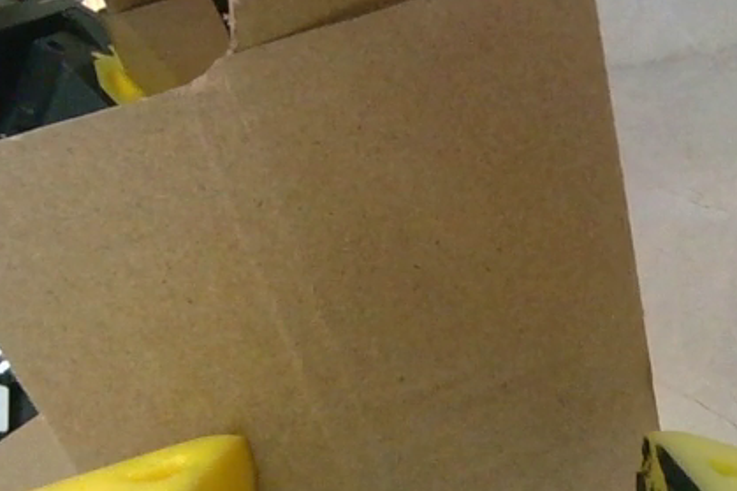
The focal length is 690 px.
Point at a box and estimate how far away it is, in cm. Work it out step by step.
Pixel: (345, 250)
Opposite edges: (5, 349), (633, 270)
Size in pixels = √((633 - 5)² + (349 - 270)²) = 633 px
True size ≈ 8.4 cm
Distance from the camera = focal length × true size / size in pixels = 690 × 8.4 / 633 = 9.2 cm
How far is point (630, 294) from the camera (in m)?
0.10
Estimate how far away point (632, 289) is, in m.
0.10
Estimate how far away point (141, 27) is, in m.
0.24
